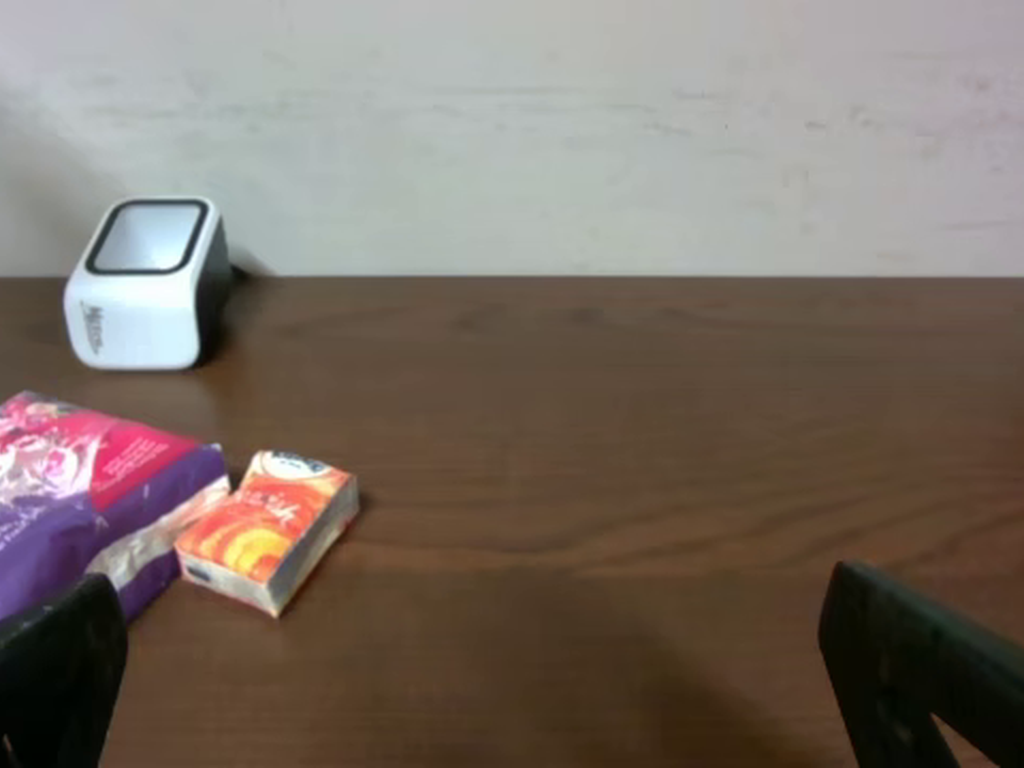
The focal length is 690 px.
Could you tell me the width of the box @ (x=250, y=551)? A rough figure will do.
2 in.

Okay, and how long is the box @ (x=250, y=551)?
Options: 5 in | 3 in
3 in

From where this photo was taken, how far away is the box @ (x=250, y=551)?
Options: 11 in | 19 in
11 in

